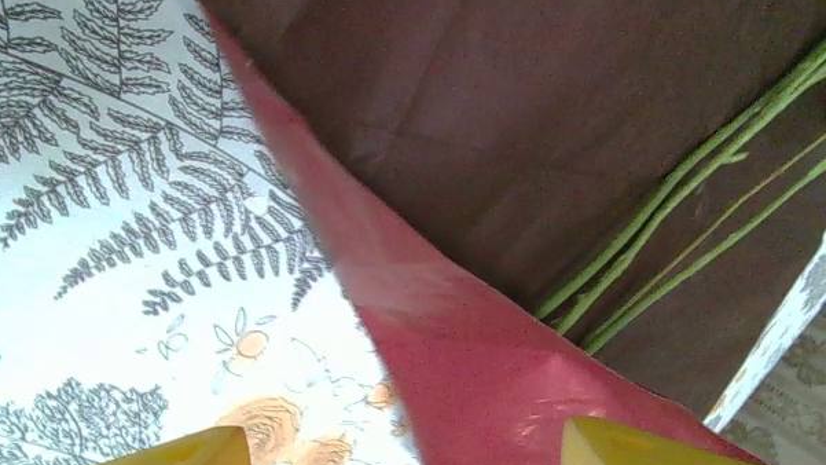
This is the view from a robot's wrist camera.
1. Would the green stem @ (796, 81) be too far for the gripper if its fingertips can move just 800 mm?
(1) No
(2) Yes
(1)
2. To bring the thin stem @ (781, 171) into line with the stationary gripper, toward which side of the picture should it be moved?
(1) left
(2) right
(1)
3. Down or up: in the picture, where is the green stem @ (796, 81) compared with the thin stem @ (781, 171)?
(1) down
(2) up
(2)
